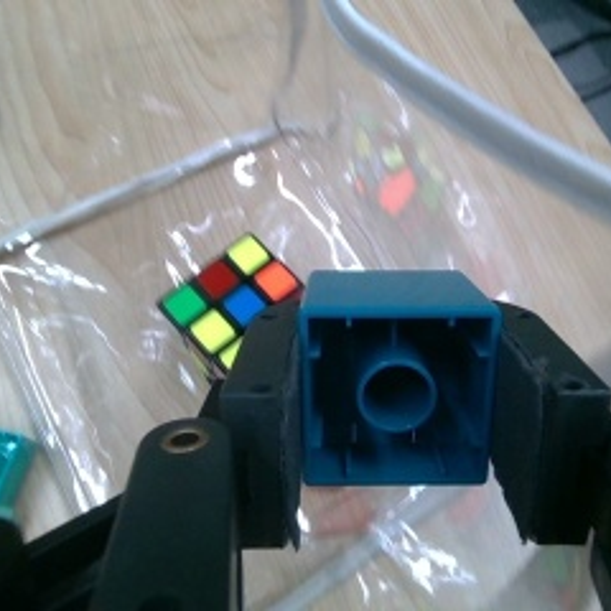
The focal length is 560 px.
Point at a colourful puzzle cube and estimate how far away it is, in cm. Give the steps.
Pixel: (245, 281)
Edge pixels: (189, 340), (272, 258)
Span in the image = √((272 - 189)² + (340 - 258)²) = 117 px
Real span ≈ 5.3 cm
Depth = focal length × real span / span in the image = 560 × 5.3 / 117 = 25.4 cm
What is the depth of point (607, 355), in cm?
32.3
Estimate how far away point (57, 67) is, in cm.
36.0
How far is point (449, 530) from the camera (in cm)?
27.7
